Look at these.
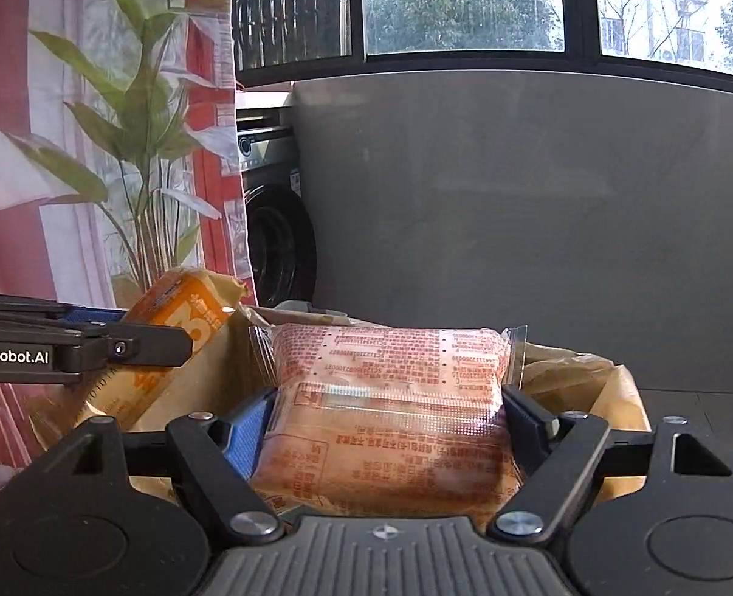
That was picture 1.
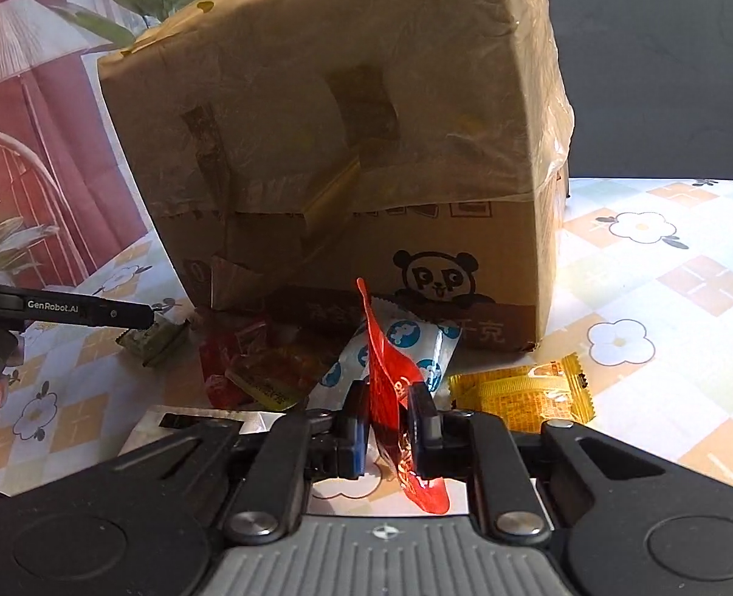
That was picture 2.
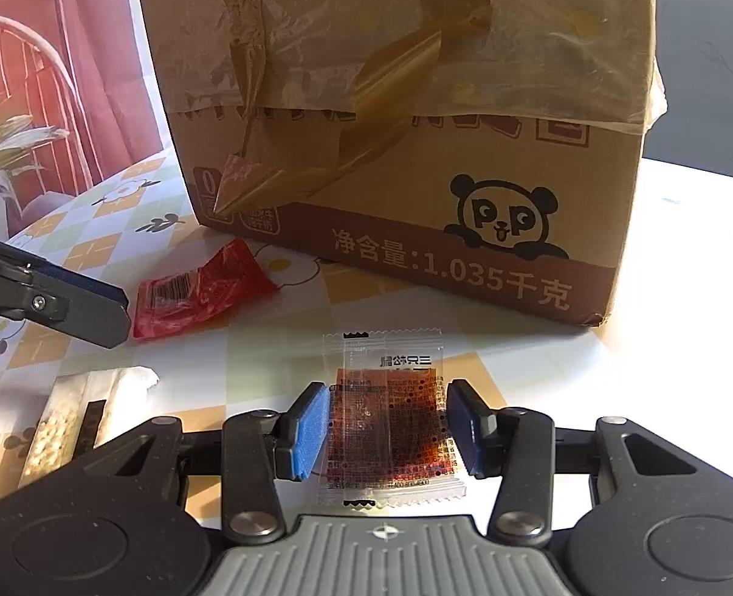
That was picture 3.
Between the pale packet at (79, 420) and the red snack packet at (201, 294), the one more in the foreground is the pale packet.
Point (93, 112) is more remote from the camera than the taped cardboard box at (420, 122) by thirteen inches.
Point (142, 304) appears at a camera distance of ten inches.
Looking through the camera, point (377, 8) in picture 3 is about six inches away.
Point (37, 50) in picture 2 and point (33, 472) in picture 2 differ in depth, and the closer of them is point (33, 472) in picture 2.
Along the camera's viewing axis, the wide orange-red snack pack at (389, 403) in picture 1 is five inches out.
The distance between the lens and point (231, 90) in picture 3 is nine inches.
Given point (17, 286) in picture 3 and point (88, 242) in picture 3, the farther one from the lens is point (88, 242) in picture 3.
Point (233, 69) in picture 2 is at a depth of eight inches.
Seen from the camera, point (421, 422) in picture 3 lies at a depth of six inches.
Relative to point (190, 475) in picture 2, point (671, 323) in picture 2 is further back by six inches.
